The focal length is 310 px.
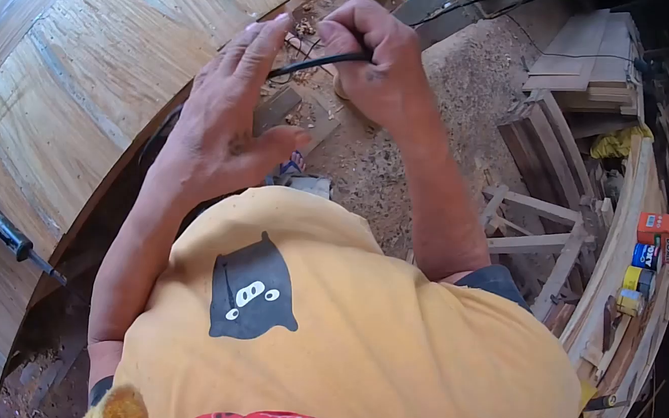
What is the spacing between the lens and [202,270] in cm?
27.0

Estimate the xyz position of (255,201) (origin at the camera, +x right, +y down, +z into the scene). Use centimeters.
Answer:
(-9.1, -0.9, 35.4)

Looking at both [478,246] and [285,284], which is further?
[478,246]

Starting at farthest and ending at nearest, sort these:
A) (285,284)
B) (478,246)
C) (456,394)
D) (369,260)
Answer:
(478,246) > (369,260) > (285,284) > (456,394)

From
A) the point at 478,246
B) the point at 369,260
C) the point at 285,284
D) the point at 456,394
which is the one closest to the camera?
the point at 456,394

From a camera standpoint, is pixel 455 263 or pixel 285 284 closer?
pixel 285 284

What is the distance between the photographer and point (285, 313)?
0.199 metres

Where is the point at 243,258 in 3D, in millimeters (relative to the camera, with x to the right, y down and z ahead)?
(-81, 44, 265)

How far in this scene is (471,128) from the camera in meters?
1.618

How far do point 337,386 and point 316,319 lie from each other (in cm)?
5.0

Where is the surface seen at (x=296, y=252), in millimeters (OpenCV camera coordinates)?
(-31, 35, 249)

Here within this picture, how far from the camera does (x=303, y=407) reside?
0.138 metres

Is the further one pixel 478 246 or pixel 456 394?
pixel 478 246

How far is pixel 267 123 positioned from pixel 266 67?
115.8 cm

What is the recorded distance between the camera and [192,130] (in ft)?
0.699

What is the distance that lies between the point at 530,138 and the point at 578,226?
0.763m

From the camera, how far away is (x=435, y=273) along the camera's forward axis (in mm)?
356

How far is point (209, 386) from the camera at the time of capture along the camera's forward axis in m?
0.153

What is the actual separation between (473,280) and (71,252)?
0.952 metres

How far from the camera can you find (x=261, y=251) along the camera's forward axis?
0.266 meters

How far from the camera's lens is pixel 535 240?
122.0cm

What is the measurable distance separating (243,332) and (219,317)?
31 mm

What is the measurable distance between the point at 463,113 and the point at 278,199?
1.576 metres
